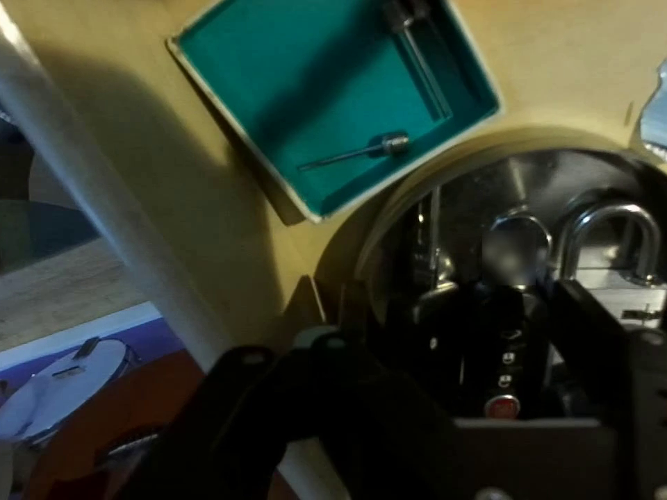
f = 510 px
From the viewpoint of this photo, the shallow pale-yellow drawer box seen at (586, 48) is 150 millimeters away.
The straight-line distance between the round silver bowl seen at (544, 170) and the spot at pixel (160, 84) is 119 millimeters.
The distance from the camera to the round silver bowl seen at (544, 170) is 165 millimeters.
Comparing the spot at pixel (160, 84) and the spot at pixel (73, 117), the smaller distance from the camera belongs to the spot at pixel (73, 117).
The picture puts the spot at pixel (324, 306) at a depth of 200 millimeters.
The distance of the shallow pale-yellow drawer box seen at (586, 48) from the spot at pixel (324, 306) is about 125 millimeters.
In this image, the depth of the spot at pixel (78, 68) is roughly 107 millimeters.
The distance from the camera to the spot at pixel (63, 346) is 1513 millimeters.
